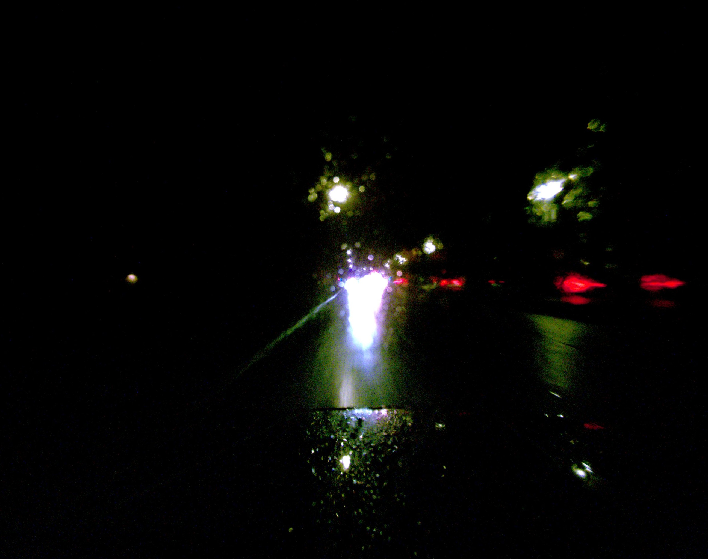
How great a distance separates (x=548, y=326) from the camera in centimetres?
783

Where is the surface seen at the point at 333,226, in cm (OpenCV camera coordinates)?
(-197, -497, 2220)

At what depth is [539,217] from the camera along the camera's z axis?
128 feet

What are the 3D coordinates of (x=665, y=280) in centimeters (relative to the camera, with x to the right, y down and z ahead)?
(816, -4, 654)

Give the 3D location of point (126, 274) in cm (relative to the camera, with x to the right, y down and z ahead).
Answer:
(-2932, -93, 3185)

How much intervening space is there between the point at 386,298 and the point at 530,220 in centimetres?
3510

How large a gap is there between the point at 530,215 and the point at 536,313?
133ft

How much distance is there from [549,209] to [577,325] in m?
38.7

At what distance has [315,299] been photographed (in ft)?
69.6

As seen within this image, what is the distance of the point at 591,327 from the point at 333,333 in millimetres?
7565

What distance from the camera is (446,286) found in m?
34.6

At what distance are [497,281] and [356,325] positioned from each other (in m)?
30.3

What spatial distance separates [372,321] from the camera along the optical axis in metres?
9.69

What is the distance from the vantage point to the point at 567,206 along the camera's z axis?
34.1 meters

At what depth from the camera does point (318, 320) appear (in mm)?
10449

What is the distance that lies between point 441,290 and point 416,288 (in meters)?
7.77

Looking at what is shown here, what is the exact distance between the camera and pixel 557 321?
8.43 m

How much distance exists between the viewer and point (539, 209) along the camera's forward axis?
39.1 meters
